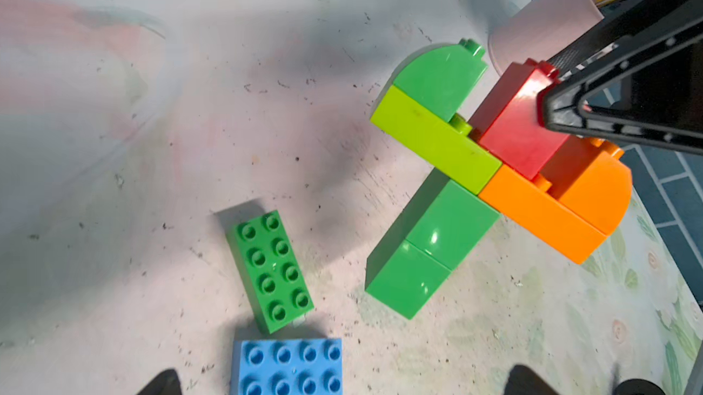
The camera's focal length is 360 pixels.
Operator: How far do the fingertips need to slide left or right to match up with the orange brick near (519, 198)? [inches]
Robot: Right: 3.4 inches.
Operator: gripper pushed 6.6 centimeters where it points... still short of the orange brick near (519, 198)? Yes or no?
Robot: Yes.
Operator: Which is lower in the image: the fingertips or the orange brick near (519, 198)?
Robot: The fingertips.
